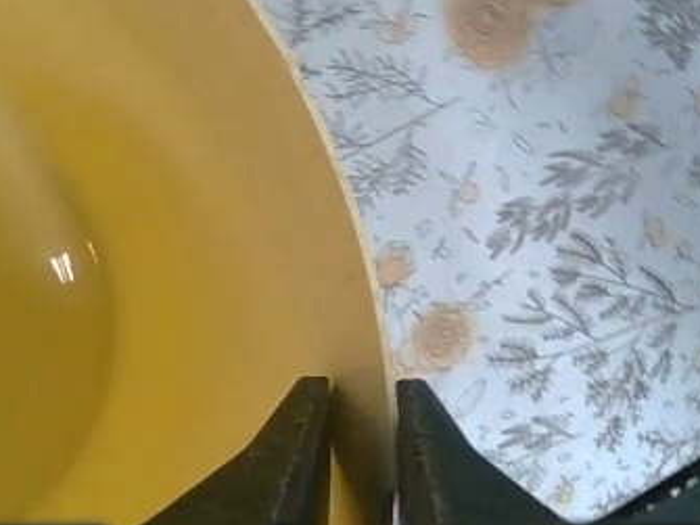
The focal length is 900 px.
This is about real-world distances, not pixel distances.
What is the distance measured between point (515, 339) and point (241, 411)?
24.3cm

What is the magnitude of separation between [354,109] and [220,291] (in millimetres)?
207

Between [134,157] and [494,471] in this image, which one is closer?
[494,471]

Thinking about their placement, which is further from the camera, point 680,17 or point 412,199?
point 680,17

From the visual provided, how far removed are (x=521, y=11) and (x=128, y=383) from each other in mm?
271

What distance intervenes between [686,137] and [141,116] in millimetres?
320

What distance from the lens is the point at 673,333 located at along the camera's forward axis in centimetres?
42.9

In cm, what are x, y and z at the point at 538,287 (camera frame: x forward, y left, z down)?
(40.6, -8.6, 1.1)

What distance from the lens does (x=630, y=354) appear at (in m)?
0.421

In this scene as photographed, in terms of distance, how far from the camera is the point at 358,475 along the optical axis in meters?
0.142

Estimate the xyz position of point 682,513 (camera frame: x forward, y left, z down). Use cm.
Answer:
(42.7, -16.1, 12.2)

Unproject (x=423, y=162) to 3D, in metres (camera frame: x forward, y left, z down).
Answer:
(0.387, -0.032, -0.043)

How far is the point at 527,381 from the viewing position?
0.405m

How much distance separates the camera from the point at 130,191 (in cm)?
19.3

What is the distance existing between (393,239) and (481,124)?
0.065 metres

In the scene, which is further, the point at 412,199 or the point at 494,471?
the point at 412,199

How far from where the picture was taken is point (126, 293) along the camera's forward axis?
0.664 ft

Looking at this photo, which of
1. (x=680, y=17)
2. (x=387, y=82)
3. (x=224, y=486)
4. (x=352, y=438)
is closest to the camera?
(x=224, y=486)

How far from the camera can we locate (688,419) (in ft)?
1.421

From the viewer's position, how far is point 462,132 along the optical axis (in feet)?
1.286

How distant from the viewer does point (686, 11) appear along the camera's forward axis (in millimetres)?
425

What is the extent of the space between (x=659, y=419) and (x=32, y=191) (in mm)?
329

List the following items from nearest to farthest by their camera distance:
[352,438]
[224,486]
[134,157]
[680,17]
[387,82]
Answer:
[224,486] → [352,438] → [134,157] → [387,82] → [680,17]
